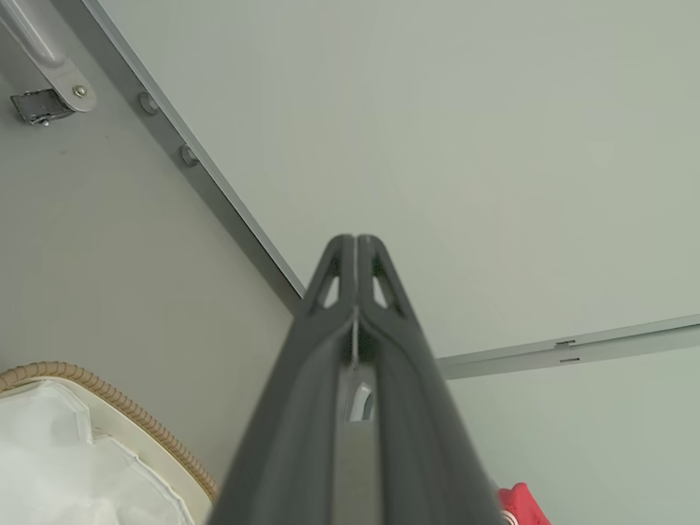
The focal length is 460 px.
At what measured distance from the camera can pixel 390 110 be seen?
588 mm

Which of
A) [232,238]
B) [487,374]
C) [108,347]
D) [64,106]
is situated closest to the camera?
[64,106]

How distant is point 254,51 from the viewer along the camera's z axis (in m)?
0.558

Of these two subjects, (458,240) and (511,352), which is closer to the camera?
(458,240)

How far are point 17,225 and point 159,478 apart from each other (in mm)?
311

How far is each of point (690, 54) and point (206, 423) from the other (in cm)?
76.9

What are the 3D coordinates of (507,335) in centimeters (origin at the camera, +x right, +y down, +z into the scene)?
(29.2, 13.3, 85.2)

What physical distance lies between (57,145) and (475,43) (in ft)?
1.731

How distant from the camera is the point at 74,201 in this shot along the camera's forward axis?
1.813 ft

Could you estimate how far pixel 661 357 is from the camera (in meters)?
0.829

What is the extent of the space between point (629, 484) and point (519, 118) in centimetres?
103.2

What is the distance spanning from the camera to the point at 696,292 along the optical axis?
71.8 centimetres

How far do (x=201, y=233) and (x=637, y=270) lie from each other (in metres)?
0.696

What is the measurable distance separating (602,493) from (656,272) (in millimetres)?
769

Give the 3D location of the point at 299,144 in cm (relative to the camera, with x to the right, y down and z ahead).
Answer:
(-7.0, -17.1, 64.1)

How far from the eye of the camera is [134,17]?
54.9cm

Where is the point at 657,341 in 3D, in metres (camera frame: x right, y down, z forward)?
(0.545, 0.139, 0.814)

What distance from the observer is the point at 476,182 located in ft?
2.110

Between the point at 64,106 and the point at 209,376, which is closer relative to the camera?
the point at 64,106

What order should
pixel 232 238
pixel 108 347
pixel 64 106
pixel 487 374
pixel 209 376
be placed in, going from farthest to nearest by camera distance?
pixel 487 374
pixel 232 238
pixel 209 376
pixel 108 347
pixel 64 106

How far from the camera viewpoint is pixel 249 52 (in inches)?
22.09

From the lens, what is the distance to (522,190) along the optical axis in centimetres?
64.1
